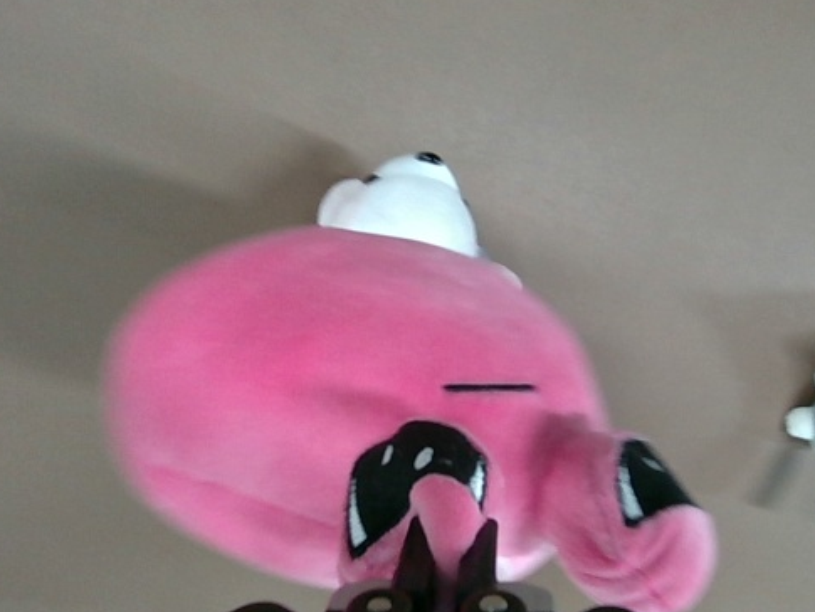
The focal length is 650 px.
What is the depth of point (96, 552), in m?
0.534
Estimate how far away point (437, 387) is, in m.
0.210
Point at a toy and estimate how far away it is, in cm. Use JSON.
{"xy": [316, 385], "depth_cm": 21.0}
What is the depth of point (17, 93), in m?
0.420
